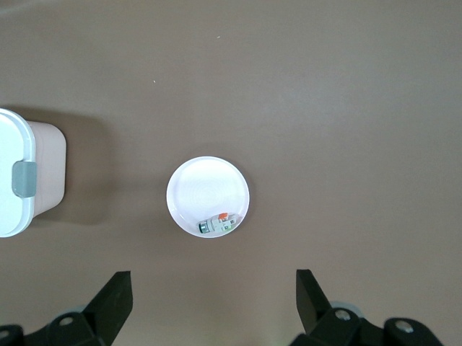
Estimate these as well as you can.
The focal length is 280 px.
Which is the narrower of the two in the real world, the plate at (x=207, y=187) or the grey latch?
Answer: The grey latch.
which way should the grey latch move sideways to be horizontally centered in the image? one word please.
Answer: Right.
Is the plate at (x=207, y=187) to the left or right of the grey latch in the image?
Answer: Right.
